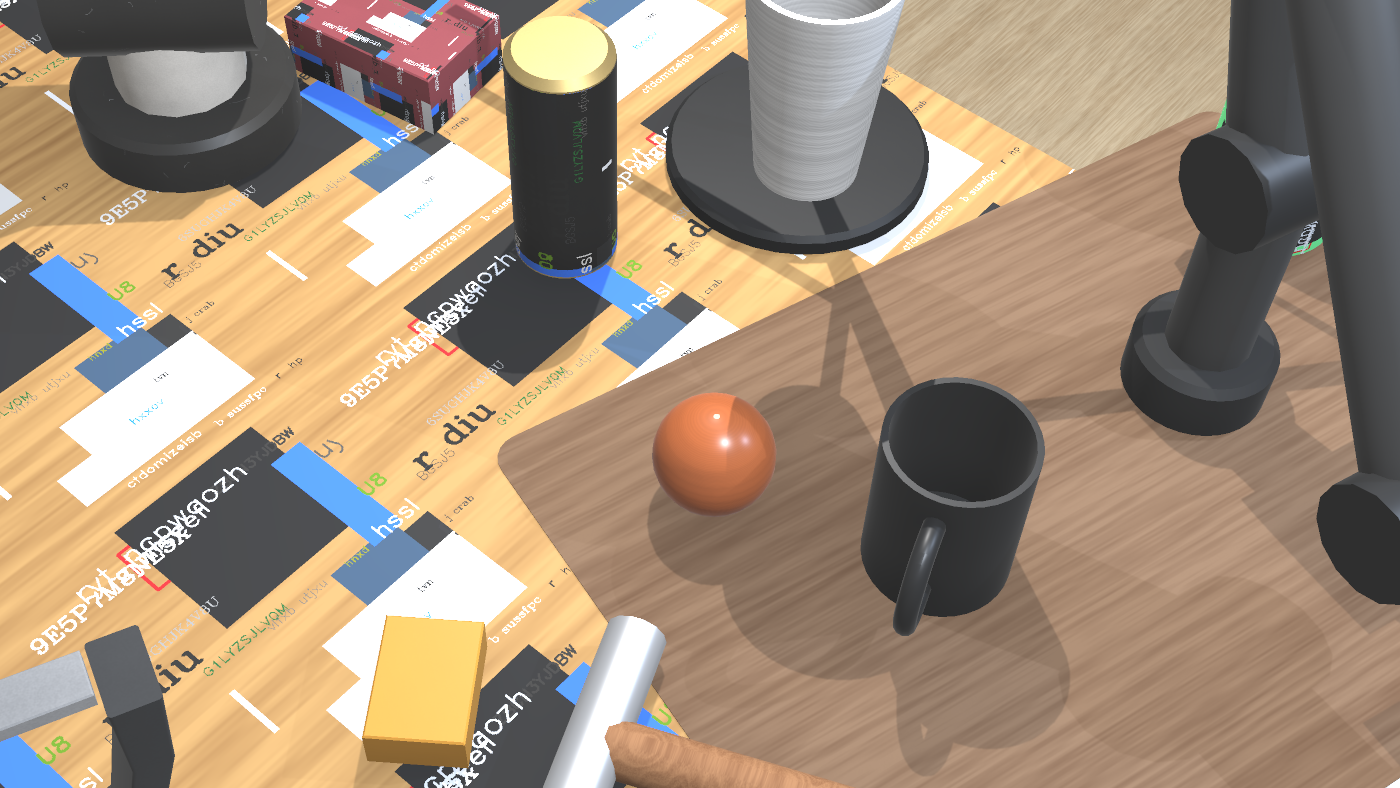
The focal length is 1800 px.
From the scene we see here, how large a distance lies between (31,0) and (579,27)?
1.288 feet

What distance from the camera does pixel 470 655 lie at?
76.1 cm

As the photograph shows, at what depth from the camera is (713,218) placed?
3.087 ft

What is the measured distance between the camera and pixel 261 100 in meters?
0.950

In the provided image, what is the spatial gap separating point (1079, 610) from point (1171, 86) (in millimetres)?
1626

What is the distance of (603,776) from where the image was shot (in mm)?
728

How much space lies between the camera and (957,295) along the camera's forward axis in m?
0.927

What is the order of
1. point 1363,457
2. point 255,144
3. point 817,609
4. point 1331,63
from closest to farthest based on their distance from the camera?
1. point 1331,63
2. point 1363,457
3. point 817,609
4. point 255,144

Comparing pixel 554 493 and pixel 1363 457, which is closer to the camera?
pixel 1363 457

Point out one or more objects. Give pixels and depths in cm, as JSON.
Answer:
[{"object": "mug", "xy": [957, 463], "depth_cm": 82.5}, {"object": "block", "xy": [425, 692], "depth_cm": 75.0}]

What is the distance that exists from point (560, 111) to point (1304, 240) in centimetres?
39.6

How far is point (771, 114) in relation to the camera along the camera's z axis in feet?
2.501

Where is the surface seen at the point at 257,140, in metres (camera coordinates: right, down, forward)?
(-0.232, -0.133, 0.947)

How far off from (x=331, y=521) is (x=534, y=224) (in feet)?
0.591

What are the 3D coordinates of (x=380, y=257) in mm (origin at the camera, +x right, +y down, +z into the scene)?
(-165, -70, 931)

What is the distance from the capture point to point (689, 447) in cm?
79.7

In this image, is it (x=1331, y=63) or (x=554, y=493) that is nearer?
(x=1331, y=63)

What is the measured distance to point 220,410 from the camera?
86.5 centimetres
